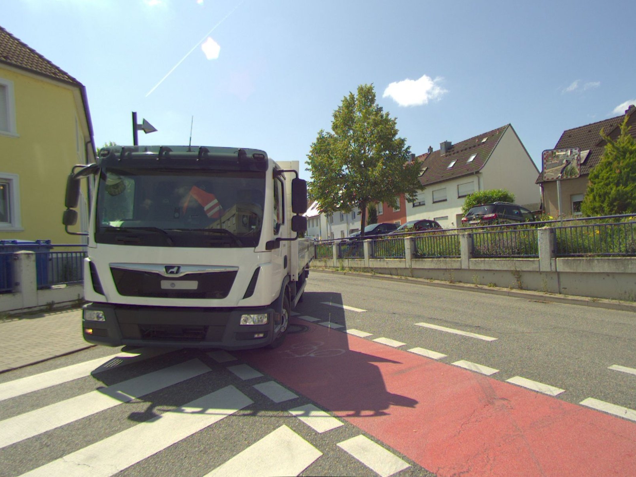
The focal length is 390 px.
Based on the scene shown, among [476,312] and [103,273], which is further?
[476,312]

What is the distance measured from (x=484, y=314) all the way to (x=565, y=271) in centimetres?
412

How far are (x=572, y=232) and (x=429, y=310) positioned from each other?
554 centimetres

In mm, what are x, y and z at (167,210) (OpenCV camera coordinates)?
(-2265, -396, 5890)

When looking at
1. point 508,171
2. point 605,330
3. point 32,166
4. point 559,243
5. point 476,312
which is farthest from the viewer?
point 508,171

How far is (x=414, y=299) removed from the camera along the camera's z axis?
31.9 feet

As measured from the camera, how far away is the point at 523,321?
286 inches

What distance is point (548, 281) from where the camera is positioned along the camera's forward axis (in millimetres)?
10770

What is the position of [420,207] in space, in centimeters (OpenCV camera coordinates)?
(1185, -347, 4541)

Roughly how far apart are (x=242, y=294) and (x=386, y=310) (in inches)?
178

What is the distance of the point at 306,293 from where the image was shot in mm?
10679

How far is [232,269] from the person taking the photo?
4.60 metres

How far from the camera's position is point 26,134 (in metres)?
13.5

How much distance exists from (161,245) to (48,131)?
1290 cm

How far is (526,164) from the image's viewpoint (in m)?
41.4

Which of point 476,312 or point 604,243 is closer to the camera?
point 476,312

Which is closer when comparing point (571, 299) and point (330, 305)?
point (330, 305)

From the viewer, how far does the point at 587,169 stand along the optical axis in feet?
79.1

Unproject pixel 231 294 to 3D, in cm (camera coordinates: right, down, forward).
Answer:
(-101, 64, 460)

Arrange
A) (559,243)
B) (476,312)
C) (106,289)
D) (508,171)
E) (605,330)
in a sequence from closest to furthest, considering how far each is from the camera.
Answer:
(106,289) < (605,330) < (476,312) < (559,243) < (508,171)

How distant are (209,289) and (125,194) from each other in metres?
1.48

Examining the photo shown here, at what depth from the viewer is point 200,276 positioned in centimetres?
462

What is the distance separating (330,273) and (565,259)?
915 centimetres
